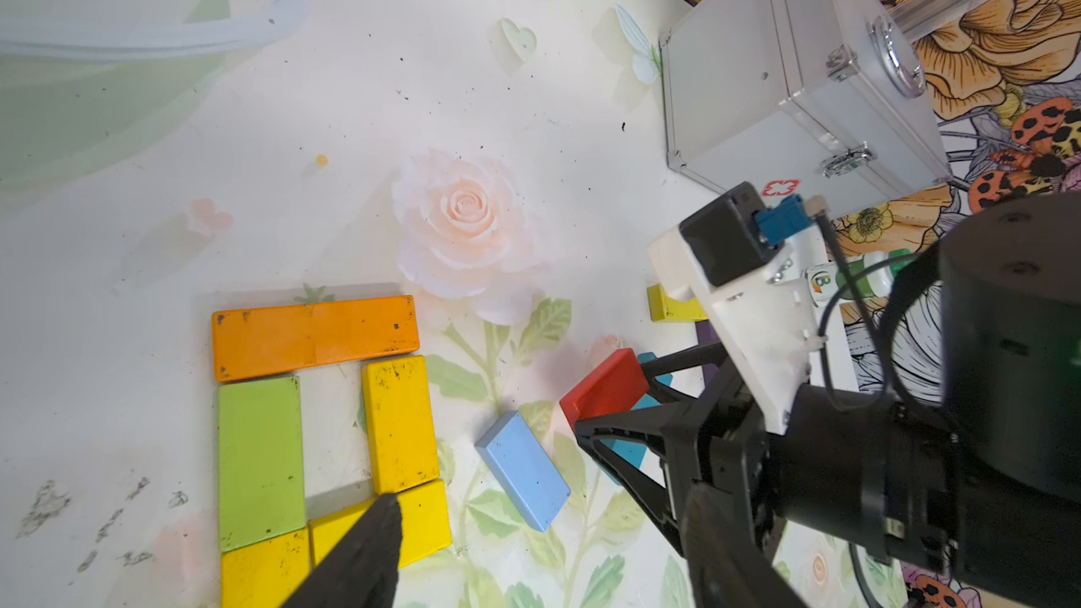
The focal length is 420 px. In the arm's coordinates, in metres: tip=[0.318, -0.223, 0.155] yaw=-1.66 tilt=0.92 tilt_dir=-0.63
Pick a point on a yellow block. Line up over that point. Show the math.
Yellow block: at (400, 424)
Spot straight below the gripper: (391, 463)
Gap right in the picture ≈ 0.003 m
Gap up in the picture ≈ 0.016 m
Picture right, in the arm's axes = (cos(yaw), sin(yaw)) = (cos(-1.66), sin(-1.66)) = (-0.089, -0.996)
Picture up, in the arm's axes = (-sin(yaw), cos(yaw)) = (0.996, -0.089)
Move = gap right × picture right + gap up × picture up = 0.003 × (-0.089, -0.996) + 0.016 × (0.996, -0.089) = (0.016, -0.004) m
New position = tip + move = (0.318, -0.223) + (0.016, -0.004) = (0.334, -0.227) m
Distance to move = √(0.016² + (-0.004)²) = 0.016 m
Lined up to begin with (within 0.02 m)? 0.016 < 0.02, so yes
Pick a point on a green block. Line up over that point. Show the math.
Green block: at (260, 462)
Spot straight below the gripper: (391, 463)
Gap right in the picture ≈ -0.054 m
Gap up in the picture ≈ 0.003 m
Picture right, in the arm's axes = (cos(yaw), sin(yaw)) = (cos(-1.66), sin(-1.66)) = (-0.089, -0.996)
Picture up, in the arm's axes = (-sin(yaw), cos(yaw)) = (0.996, -0.089)
Move = gap right × picture right + gap up × picture up = -0.054 × (-0.089, -0.996) + 0.003 × (0.996, -0.089) = (0.008, 0.054) m
New position = tip + move = (0.318, -0.223) + (0.008, 0.054) = (0.326, -0.169) m
Distance to move = √(0.008² + 0.054²) = 0.055 m
Lined up to begin with (within 0.02 m)? 0.055 ≥ 0.02, so no
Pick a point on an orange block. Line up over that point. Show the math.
Orange block: at (313, 337)
Spot straight below the gripper: (391, 463)
Gap right in the picture ≈ -0.041 m
Gap up in the picture ≈ 0.054 m
Picture right, in the arm's axes = (cos(yaw), sin(yaw)) = (cos(-1.66), sin(-1.66)) = (-0.089, -0.996)
Picture up, in the arm's axes = (-sin(yaw), cos(yaw)) = (0.996, -0.089)
Move = gap right × picture right + gap up × picture up = -0.041 × (-0.089, -0.996) + 0.054 × (0.996, -0.089) = (0.057, 0.036) m
New position = tip + move = (0.318, -0.223) + (0.057, 0.036) = (0.375, -0.187) m
Distance to move = √(0.057² + 0.036²) = 0.067 m
Lined up to begin with (within 0.02 m)? 0.067 ≥ 0.02, so no
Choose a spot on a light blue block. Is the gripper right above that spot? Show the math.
Light blue block: at (521, 468)
Spot straight below the gripper: (391, 463)
Gap right in the picture ≈ 0.073 m
Gap up in the picture ≈ -0.008 m
Picture right, in the arm's axes = (cos(yaw), sin(yaw)) = (cos(-1.66), sin(-1.66)) = (-0.089, -0.996)
Picture up, in the arm's axes = (-sin(yaw), cos(yaw)) = (0.996, -0.089)
Move = gap right × picture right + gap up × picture up = 0.073 × (-0.089, -0.996) + (-0.008) × (0.996, -0.089) = (-0.014, -0.072) m
New position = tip + move = (0.318, -0.223) + (-0.014, -0.072) = (0.304, -0.295) m
Distance to move = √((-0.014)² + (-0.072)²) = 0.073 m
Lined up (within 0.02 m)? 0.073 ≥ 0.02, so no
